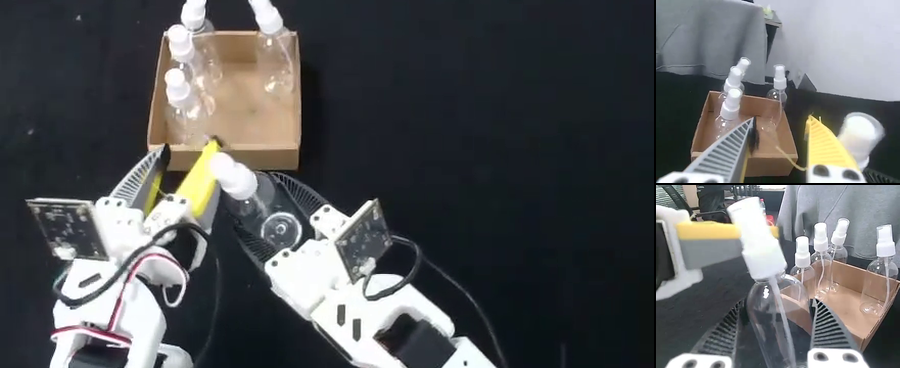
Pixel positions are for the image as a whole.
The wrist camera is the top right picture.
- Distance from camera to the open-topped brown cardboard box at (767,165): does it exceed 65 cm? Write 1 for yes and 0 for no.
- 0
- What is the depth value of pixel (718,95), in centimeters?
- Roughly 34.5 cm.
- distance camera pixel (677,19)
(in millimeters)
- The depth is 499 mm.
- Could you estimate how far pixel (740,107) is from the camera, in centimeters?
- Somewhere near 37.4 cm.
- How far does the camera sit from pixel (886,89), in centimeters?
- 74.8 cm.
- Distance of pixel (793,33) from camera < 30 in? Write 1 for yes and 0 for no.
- 0
